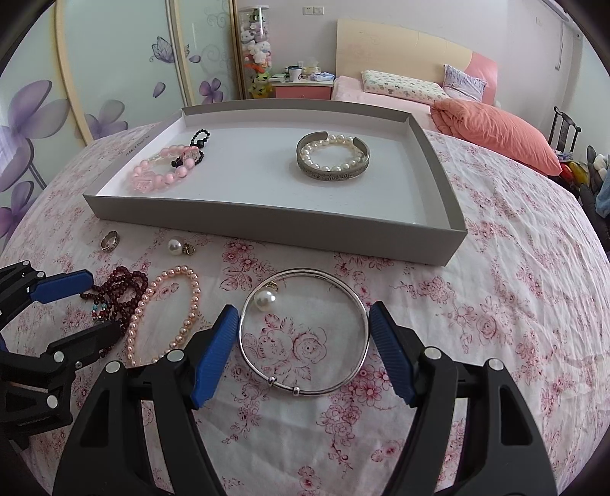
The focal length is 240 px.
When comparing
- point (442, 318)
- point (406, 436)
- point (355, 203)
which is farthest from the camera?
point (355, 203)

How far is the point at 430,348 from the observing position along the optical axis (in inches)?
2.88

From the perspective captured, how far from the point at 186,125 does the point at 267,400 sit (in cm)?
36.6

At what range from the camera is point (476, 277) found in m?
0.13

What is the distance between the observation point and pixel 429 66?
1.33 meters

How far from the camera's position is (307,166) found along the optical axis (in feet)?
0.64

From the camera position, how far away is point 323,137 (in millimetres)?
221

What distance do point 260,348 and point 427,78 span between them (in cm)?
225.2

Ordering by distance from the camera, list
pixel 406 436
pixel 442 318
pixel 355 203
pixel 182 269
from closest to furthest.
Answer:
pixel 406 436 < pixel 442 318 < pixel 182 269 < pixel 355 203

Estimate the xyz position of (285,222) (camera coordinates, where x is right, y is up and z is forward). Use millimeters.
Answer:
(-11, 14, 133)

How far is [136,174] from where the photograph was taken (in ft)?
0.68

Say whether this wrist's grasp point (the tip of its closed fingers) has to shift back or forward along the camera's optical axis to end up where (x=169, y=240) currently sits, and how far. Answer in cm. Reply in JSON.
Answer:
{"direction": "forward", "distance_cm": 3.1}

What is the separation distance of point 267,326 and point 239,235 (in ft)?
0.21

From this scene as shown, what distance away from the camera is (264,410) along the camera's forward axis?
93 millimetres

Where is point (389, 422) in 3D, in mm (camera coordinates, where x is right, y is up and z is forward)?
(42, -85, 86)

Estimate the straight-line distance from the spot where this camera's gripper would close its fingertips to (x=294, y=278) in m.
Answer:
0.02

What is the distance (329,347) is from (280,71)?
2.27 m

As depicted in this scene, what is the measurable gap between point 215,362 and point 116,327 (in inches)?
3.29

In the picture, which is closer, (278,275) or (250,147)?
(278,275)

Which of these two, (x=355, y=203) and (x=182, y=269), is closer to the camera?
(x=182, y=269)

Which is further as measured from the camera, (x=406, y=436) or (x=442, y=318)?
(x=442, y=318)

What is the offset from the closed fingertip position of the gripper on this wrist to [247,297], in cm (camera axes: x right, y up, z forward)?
(-3.4, 0.8, 0.3)

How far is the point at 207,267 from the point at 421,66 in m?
2.21

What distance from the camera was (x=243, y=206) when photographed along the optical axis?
128 mm

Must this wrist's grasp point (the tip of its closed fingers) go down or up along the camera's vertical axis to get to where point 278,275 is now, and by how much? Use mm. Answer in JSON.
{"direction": "up", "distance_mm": 20}

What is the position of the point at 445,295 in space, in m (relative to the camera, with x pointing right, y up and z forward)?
(0.089, -0.030, 0.128)

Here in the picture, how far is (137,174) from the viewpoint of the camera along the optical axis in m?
0.21
